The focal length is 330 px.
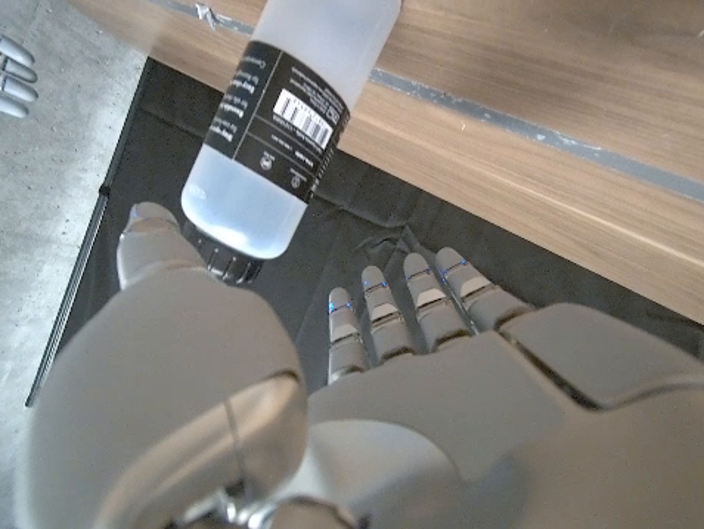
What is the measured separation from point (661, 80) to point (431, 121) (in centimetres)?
16.8

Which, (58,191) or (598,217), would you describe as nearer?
(598,217)

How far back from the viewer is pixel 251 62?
156mm

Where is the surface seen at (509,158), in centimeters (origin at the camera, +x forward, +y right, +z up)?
(27.3, 13.0, 8.0)

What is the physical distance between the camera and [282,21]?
0.509 feet

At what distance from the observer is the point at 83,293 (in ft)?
2.890

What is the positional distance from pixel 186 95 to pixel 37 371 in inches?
33.05

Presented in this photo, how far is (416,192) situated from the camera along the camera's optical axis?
51.7 centimetres

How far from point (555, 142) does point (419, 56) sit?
10.4cm

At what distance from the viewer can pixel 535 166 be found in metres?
0.262

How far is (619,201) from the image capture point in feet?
0.789

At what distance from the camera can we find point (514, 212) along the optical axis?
1.255ft

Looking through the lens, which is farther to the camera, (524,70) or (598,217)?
(598,217)

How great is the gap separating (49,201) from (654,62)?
1149mm

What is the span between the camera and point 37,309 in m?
0.928

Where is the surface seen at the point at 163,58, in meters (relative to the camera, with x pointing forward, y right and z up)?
(0.705, -0.399, 0.399)

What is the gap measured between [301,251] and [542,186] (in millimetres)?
401

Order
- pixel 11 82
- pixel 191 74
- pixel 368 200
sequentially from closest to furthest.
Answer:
pixel 11 82, pixel 368 200, pixel 191 74

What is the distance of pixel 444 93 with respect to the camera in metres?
0.241

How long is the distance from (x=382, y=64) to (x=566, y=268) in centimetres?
34.8

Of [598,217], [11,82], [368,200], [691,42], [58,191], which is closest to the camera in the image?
[691,42]

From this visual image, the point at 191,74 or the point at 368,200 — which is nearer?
the point at 368,200

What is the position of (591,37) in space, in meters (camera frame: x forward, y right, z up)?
(0.140, 0.100, 0.087)
